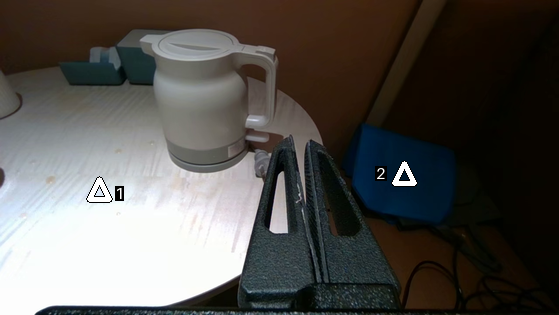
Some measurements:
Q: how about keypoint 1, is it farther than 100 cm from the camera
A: no
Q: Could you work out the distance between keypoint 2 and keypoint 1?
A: 69.2 cm
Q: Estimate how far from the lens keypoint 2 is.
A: 75.6 cm
